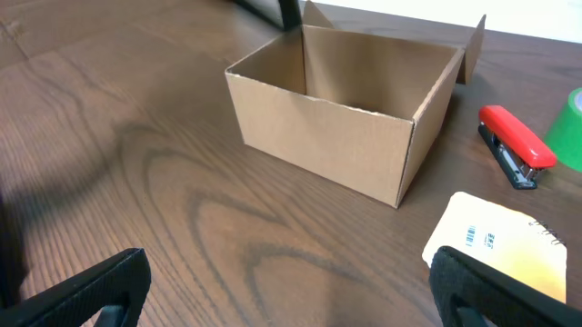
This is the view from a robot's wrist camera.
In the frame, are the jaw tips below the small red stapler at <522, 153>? Yes.
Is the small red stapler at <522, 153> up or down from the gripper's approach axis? The gripper should go down.
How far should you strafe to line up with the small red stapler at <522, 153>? 20.7 centimeters to the right, more or less.
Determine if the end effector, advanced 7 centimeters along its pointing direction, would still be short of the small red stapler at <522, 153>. Yes.
